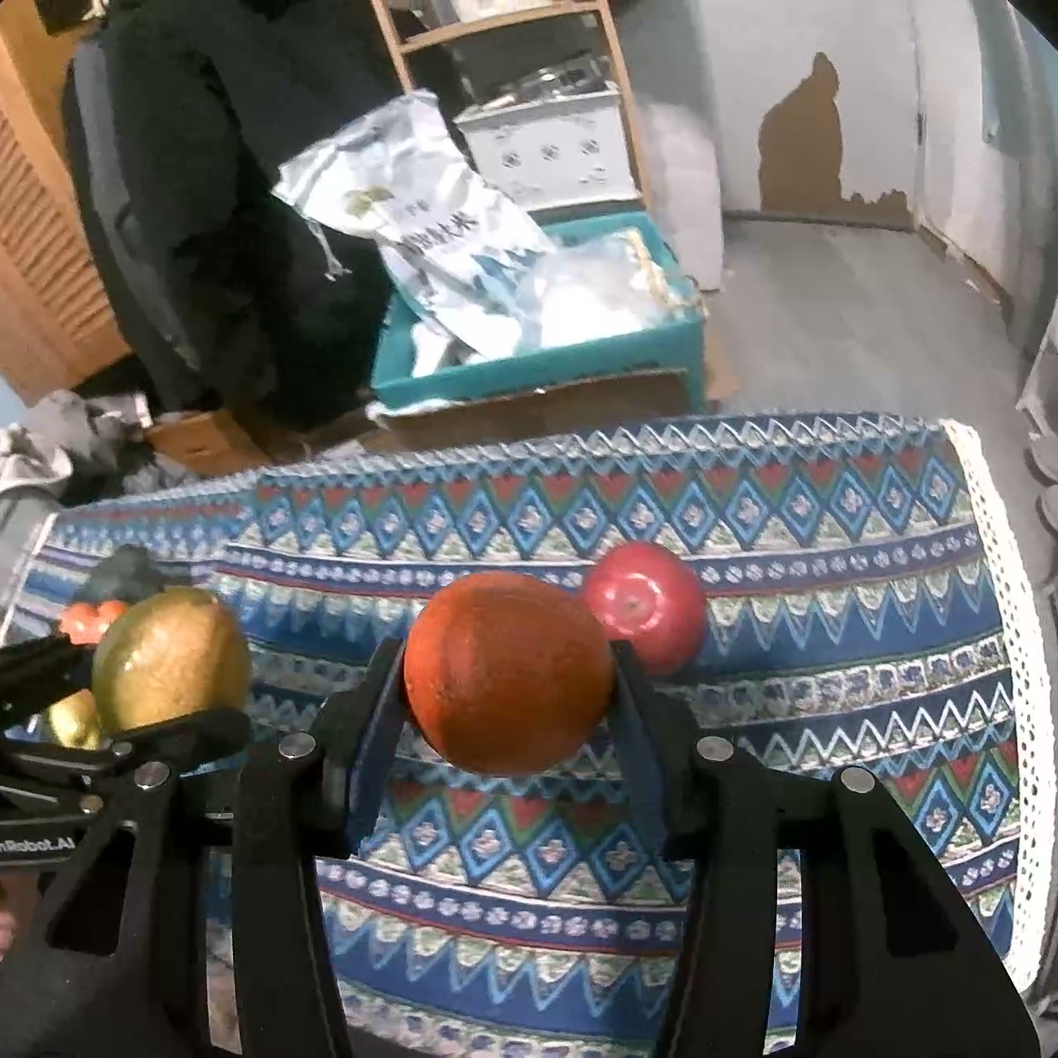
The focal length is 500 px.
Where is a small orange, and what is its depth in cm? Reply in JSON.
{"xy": [509, 666], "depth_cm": 8.9}
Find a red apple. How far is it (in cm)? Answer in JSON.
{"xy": [649, 601], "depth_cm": 23.5}
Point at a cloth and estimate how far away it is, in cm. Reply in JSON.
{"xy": [500, 916], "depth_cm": 20.4}
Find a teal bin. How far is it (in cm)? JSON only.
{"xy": [671, 347], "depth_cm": 45.3}
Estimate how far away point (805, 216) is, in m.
1.13
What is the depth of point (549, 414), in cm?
52.7
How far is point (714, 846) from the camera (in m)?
0.05
